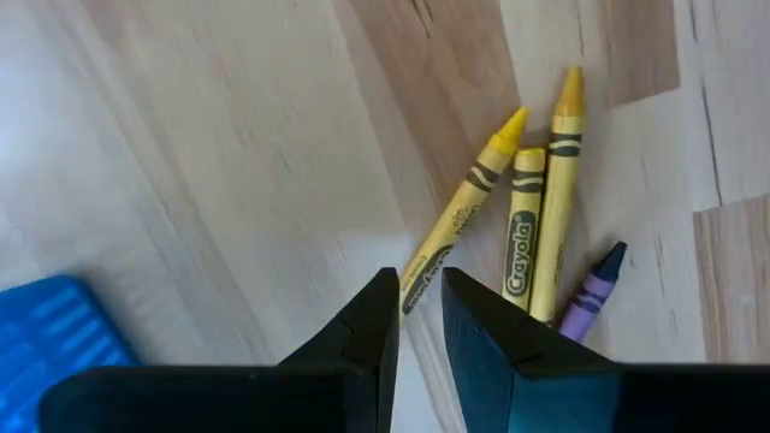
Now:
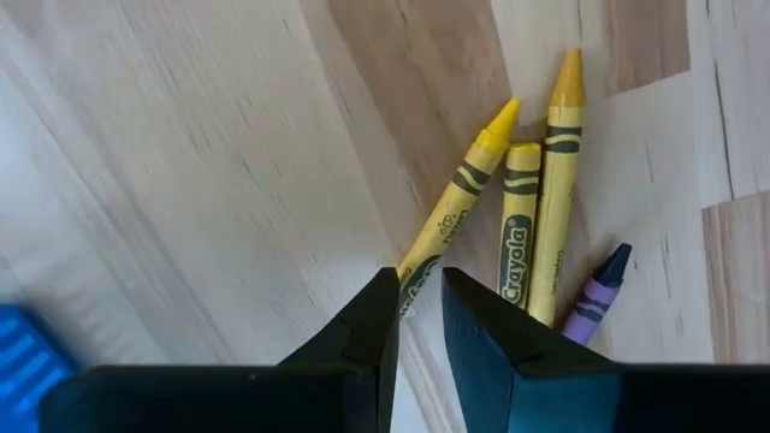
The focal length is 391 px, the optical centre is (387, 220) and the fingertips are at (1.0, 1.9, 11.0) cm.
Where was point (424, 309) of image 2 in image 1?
[433, 299]
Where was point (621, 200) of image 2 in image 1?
[618, 202]
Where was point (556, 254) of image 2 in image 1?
[557, 248]
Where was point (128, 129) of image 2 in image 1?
[185, 127]
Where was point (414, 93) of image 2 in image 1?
[435, 101]
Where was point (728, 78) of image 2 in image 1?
[714, 97]
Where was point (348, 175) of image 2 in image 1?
[373, 171]
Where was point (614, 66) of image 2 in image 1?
[611, 82]
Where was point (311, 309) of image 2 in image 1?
[332, 291]
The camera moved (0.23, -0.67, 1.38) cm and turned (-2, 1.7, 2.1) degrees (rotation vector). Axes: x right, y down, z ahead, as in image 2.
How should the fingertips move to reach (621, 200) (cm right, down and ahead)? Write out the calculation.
In image 1: (618, 202)
Lens distortion: small
Without the rotation = (618, 202) rotated by (2, -1.7, -2.1) degrees = (602, 181)
Shift in x = 602 - 621 = -19 px
Pixels from centre = 602 - 387 = 215 px
Depth = (focal length * move right - pixels from centre * move ahead) / shift = (391 * 0.23 - 215 * 1.38) / (-19) = (89.93 - 296.7) / (-19) = -206.77 / (-19) = 10.9 cm
Right of the camera = (x - centre x) * depth / focal length = (621 - 387) * 10.9 / 391 = 6.5 cm
Down from the camera = (y - centre y) * depth / focal length = (200 - 220) * 10.9 / 391 = -0.6 cm
Offset = (right, down, depth) - fingertips = (6.5, -0.6, 10.9) - (1.0, 1.9, 11.0) = (5.5, -2.5, -0.1) cm
Would closing now pinch that exact spot? no
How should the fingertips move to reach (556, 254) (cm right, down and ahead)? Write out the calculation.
In image 1: (557, 248)
Lens distortion: small
Without the rotation = (557, 248) rotated by (2, -1.7, -2.1) degrees = (544, 228)
Shift in y = 228 - 254 = -26 px
Pixels from centre = 228 - 220 = 8 px
Depth = (focal length * move down - pixels from centre * move ahead) / shift = (391 * (-0.67) - 8 * 1.38) / (-26) = (-261.97 - 11.04) / (-26) = -273.01 / (-26) = 10.5 cm
Right of the camera = (x - centre x) * depth / focal length = (556 - 387) * 10.5 / 391 = 4.5 cm
Down from the camera = (y - centre y) * depth / focal length = (254 - 220) * 10.5 / 391 = 0.9 cm
Offset = (right, down, depth) - fingertips = (4.5, 0.9, 10.5) - (1.0, 1.9, 11.0) = (3.5, -1.0, -0.5) cm
Would closing now pinch that exact spot? maybe
